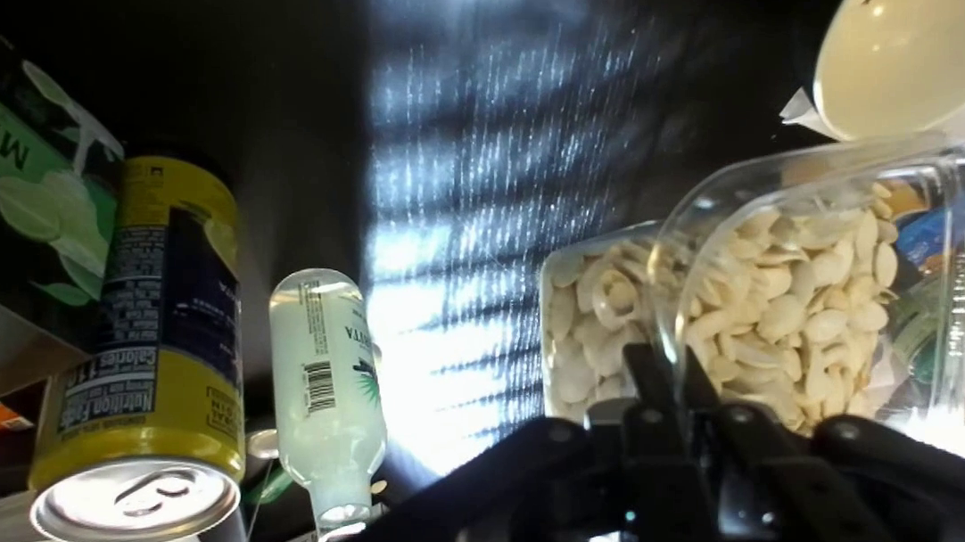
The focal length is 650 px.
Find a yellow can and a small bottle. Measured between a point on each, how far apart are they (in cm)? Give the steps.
Yellow can: at (141, 446), depth ≈ 19.4 cm
Small bottle: at (327, 395), depth ≈ 29.9 cm
Gap across the image ≈ 2.0 cm
Depth gap = 29.9 − 19.4 = 10.5 cm
Total distance = √(gap across the image² + depth gap²) = √(2.0² + 10.5²) = 10.7 cm
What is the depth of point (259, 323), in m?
0.368
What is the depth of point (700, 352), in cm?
16.5
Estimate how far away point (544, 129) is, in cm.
32.7
